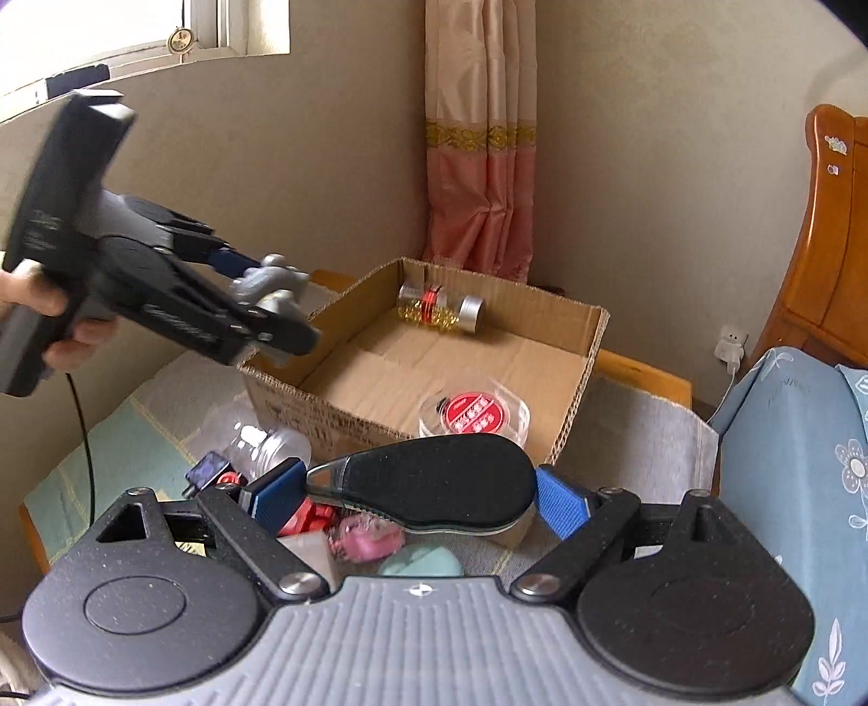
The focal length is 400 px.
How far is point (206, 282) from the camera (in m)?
0.17
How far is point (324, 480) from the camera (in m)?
0.13
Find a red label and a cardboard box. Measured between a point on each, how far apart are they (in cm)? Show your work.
Red label: pixel (471, 413), depth ≈ 29.3 cm
Cardboard box: pixel (353, 395), depth ≈ 36.6 cm
Gap in the image plane ≈ 9.9 cm
Depth gap = 36.6 - 29.3 = 7.3 cm
Distance = √(gap in the image plane² + depth gap²) = √(9.9² + 7.3²) = 12.3 cm
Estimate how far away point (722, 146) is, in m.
0.65
